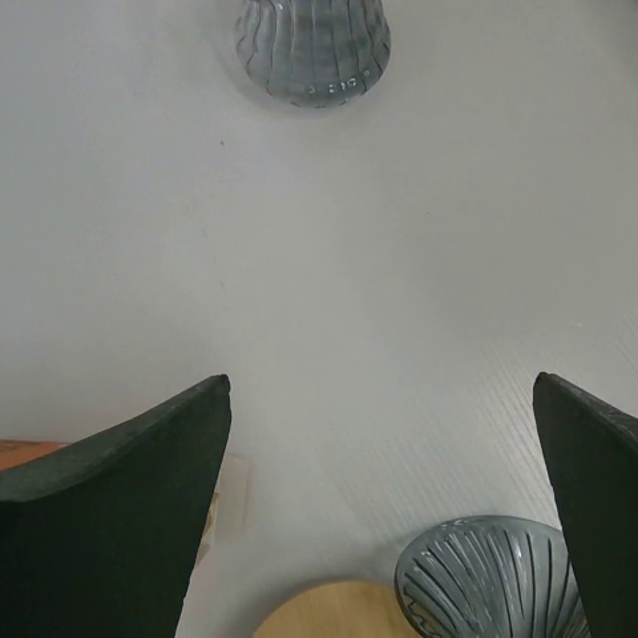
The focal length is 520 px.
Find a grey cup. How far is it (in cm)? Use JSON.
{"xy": [317, 53], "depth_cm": 33.1}
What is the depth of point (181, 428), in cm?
11.3
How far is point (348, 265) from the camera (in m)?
0.348
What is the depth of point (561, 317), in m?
0.357
